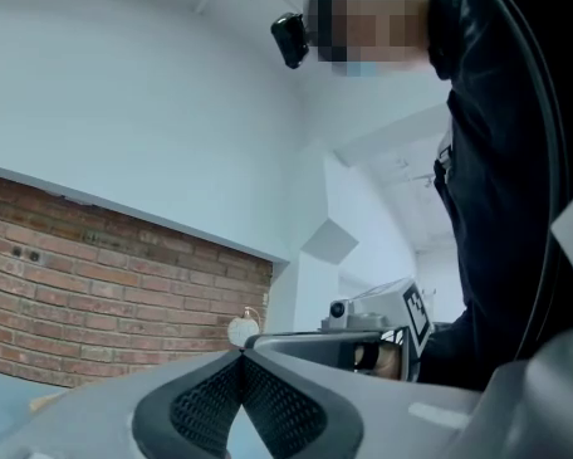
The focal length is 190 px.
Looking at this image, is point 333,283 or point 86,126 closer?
point 86,126

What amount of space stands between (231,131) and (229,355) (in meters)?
0.996

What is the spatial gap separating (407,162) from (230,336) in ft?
10.401

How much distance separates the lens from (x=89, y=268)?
16.60 inches

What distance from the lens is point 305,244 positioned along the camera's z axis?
0.985 m

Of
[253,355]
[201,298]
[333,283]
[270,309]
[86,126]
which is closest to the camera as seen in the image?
[253,355]

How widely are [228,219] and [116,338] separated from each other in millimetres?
641

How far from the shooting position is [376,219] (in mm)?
2598

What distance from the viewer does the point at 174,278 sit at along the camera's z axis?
2.144 ft

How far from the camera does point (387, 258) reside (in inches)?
108.82

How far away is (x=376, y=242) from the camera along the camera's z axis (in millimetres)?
2443

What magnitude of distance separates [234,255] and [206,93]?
0.838 metres

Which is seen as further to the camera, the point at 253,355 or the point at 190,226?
the point at 190,226

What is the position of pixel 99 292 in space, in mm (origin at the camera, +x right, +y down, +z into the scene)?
(-634, 198, 430)

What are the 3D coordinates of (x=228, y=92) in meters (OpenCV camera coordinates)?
(-0.282, -0.771, 0.928)

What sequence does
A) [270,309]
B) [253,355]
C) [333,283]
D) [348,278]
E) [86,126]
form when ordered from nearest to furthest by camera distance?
[253,355] → [86,126] → [270,309] → [333,283] → [348,278]

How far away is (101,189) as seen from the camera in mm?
414

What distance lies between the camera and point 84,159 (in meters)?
0.383

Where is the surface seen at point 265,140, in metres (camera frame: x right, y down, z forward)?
(-0.103, -0.511, 1.055)

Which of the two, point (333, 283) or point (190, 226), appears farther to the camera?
point (333, 283)

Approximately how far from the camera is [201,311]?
711mm

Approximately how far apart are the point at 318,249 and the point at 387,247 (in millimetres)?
2240

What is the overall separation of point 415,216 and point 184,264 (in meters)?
4.624
